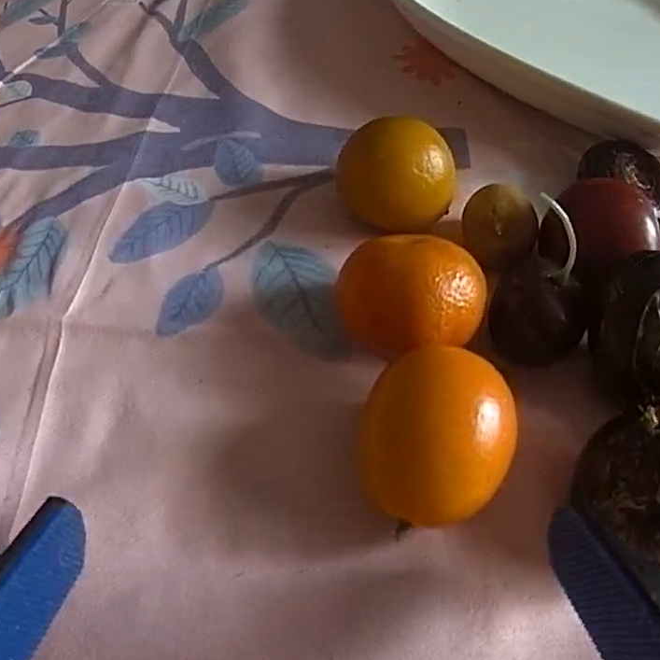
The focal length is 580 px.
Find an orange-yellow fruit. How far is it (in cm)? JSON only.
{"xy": [442, 412], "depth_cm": 11.4}
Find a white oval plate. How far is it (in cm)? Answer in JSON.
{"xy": [592, 33], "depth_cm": 26.2}
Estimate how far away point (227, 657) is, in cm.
11.2
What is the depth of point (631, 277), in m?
0.127
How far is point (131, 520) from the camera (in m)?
0.129
